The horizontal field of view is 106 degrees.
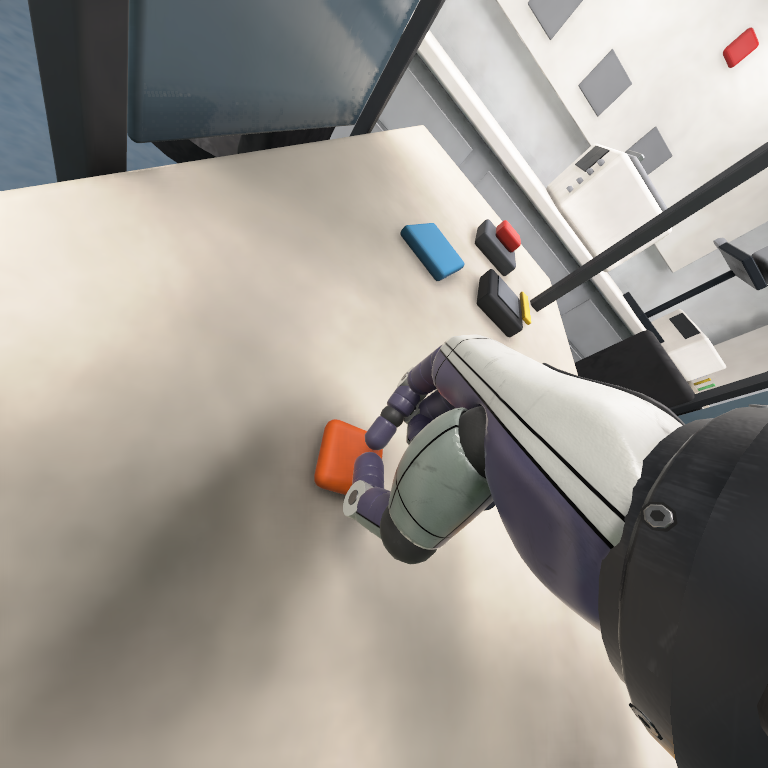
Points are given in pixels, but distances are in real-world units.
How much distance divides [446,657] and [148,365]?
237 millimetres

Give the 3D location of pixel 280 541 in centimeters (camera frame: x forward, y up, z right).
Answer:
(14.6, -8.0, -5.3)

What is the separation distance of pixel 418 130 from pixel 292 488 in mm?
1029

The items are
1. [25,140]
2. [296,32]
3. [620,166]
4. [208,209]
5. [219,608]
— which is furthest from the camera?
[620,166]

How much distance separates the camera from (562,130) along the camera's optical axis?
2103 millimetres

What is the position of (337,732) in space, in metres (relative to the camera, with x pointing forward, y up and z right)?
(0.127, -0.154, -0.021)

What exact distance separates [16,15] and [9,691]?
223.0 cm

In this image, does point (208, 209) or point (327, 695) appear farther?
point (208, 209)

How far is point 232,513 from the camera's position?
0.457ft

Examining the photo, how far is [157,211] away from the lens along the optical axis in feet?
0.614

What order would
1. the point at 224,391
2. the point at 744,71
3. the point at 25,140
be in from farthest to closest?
the point at 744,71
the point at 25,140
the point at 224,391

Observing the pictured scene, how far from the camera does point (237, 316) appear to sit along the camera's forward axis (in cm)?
18.9

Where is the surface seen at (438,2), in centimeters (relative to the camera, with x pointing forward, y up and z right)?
(44.8, 59.6, 8.5)

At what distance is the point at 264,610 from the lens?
0.427 ft

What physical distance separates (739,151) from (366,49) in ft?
9.706

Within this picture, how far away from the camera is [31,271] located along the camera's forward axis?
0.436ft

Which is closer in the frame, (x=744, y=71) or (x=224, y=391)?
(x=224, y=391)

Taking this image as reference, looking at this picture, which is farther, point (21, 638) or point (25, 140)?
point (25, 140)

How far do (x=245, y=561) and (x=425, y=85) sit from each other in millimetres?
1838

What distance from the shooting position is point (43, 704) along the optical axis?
0.088 m

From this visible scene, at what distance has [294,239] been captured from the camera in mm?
261

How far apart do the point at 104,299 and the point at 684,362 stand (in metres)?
2.888

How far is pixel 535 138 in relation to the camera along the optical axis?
7.120ft
